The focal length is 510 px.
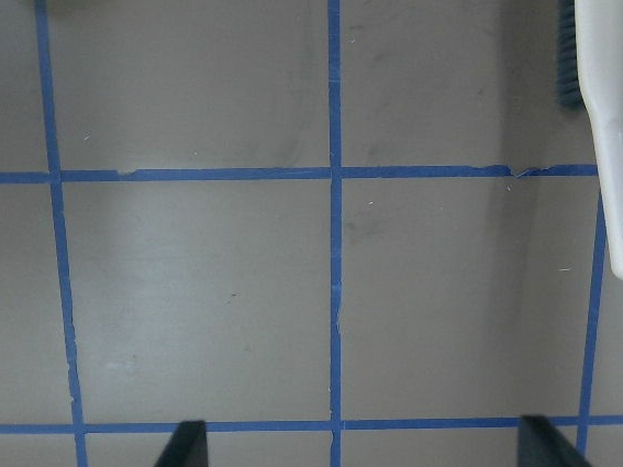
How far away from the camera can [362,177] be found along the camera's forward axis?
445mm

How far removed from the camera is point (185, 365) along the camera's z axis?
1.558 feet

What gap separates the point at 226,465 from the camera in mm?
491

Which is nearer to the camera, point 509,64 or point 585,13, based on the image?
point 585,13

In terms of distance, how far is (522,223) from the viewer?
449 mm

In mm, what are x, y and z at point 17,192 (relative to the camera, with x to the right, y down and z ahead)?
(-258, -35, 452)

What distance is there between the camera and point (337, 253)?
45.6 cm

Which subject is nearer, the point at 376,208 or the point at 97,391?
the point at 376,208

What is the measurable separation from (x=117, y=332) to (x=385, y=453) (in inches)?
10.96

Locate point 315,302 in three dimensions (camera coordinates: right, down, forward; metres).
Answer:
(0.004, 0.063, 0.464)

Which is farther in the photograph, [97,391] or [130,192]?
[97,391]

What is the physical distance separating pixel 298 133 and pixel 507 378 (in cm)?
29.7

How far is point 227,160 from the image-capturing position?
44.4cm

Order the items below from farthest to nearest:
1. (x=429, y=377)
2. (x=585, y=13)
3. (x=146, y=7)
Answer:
1. (x=429, y=377)
2. (x=146, y=7)
3. (x=585, y=13)

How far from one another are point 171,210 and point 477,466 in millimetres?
378

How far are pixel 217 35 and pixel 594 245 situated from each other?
0.376m

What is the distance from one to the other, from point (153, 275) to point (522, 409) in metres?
0.367

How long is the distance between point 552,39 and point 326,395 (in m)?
0.369

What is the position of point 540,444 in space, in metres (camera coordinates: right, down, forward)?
(0.058, 0.054, 0.128)

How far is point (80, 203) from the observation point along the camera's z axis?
0.452 meters

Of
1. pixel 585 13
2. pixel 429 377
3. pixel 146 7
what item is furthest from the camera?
pixel 429 377

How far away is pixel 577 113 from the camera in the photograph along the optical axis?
434mm

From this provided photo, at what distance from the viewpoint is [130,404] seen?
0.482m
